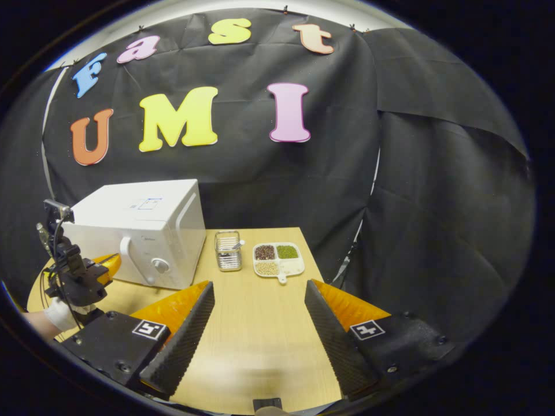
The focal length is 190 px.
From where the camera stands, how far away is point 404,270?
0.65 meters

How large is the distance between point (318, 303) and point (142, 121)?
908mm

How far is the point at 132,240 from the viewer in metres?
0.30

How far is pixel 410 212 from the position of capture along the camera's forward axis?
2.084ft

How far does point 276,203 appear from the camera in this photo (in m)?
0.83

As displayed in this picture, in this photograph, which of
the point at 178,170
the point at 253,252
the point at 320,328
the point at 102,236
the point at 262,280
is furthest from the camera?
the point at 178,170

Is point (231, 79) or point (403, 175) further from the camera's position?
point (403, 175)

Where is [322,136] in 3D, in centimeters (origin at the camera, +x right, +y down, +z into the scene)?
(20.3, -34.5, 72.8)

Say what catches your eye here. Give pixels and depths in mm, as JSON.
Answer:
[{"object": "microwave", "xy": [142, 228], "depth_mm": 300}, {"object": "small metal basket", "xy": [228, 258], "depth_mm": 534}]

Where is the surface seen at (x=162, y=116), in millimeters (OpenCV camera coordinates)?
(-467, -452, 582)

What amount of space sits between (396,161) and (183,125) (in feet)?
3.05

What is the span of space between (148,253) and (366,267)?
102.0cm

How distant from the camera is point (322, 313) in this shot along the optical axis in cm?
10.0

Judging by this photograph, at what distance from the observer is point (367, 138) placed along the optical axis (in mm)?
743

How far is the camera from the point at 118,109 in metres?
0.47

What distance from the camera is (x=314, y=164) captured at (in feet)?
2.55

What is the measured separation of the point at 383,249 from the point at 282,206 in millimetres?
563

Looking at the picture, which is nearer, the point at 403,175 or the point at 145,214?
the point at 145,214
